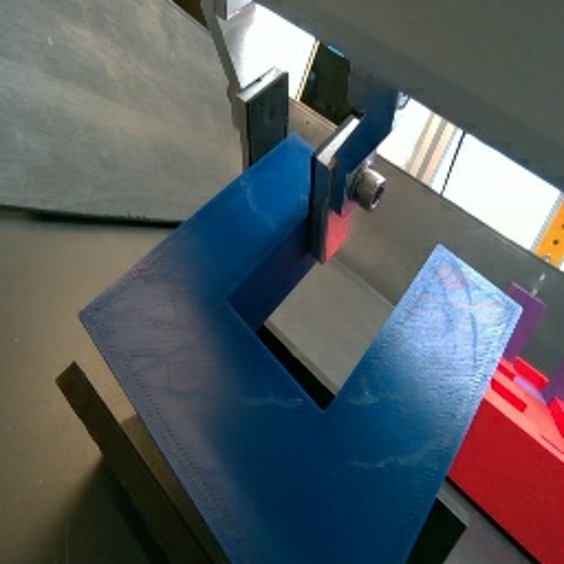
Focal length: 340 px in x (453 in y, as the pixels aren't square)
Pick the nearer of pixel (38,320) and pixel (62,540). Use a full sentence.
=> Of the two, pixel (38,320) and pixel (62,540), the one nearest the camera is pixel (62,540).
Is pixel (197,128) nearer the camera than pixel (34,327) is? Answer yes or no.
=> No
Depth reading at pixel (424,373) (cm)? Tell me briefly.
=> Pixel (424,373) appears at a camera distance of 9.7 cm.
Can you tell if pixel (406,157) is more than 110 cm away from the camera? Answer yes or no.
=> No
